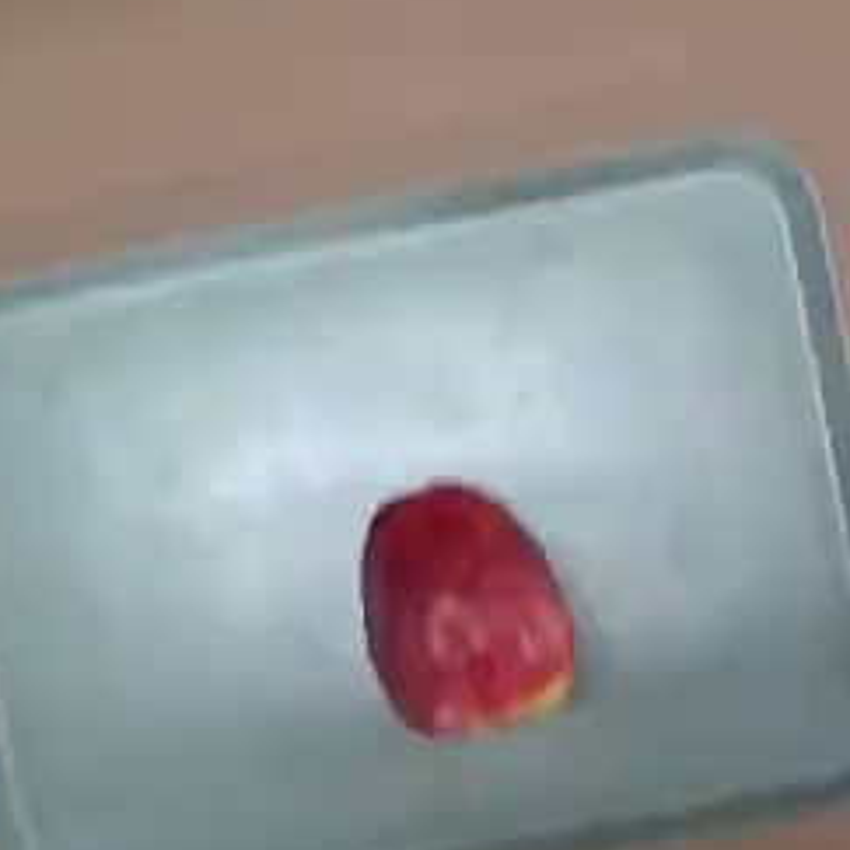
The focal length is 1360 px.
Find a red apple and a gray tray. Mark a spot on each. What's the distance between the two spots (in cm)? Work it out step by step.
Red apple: pixel (466, 613), depth ≈ 43.8 cm
Gray tray: pixel (148, 438), depth ≈ 50.6 cm
Gap in the image plane ≈ 13.8 cm
Depth gap = 50.6 - 43.8 = 6.8 cm
Total distance = √(gap in the image plane² + depth gap²) = √(13.8² + 6.8²) = 15.4 cm
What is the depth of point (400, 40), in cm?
50.0
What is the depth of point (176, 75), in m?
0.502
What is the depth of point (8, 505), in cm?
50.8
